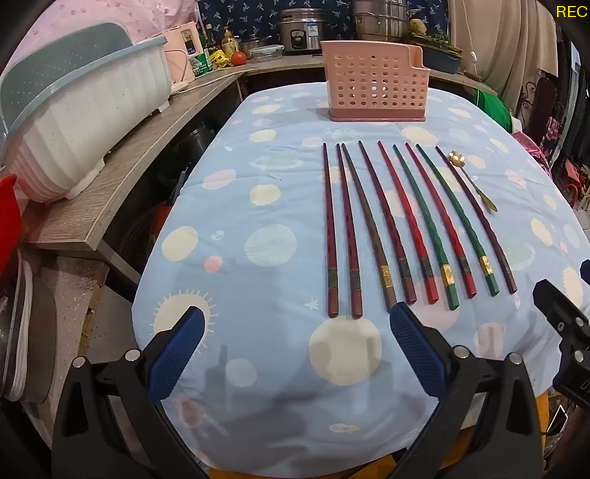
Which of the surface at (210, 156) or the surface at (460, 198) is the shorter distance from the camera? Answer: The surface at (460, 198)
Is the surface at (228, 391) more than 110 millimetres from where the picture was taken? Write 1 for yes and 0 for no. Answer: 1
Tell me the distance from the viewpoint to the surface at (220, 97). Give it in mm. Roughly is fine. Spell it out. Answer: Six hundred sixty-nine millimetres
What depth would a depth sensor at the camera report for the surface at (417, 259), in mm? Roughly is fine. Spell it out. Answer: One hundred seventy-nine millimetres
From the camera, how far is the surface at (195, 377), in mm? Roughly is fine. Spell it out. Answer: One hundred forty-one millimetres
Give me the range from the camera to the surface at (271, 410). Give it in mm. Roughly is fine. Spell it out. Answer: One hundred twenty-four millimetres
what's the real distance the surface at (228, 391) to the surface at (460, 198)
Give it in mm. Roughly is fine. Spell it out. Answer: Three hundred three millimetres
